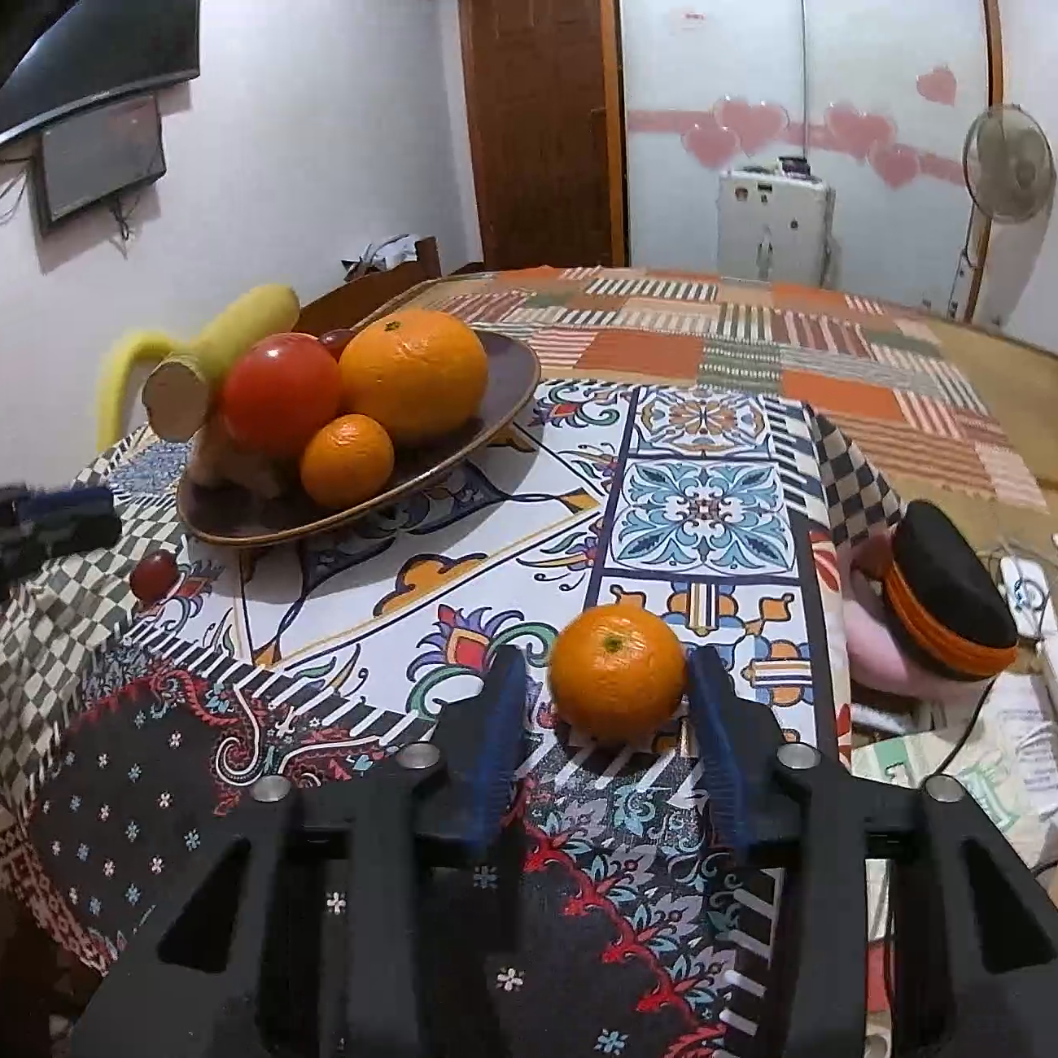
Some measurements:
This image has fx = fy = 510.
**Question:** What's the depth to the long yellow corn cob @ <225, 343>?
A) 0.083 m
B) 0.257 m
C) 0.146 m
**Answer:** C

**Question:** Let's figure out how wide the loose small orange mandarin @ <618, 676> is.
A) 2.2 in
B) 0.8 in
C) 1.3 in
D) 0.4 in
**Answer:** C

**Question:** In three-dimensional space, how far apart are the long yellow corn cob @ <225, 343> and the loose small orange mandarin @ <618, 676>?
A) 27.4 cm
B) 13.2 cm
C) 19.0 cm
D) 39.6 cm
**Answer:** C

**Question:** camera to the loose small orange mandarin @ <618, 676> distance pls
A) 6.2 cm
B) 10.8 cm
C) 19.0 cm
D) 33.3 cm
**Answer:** B

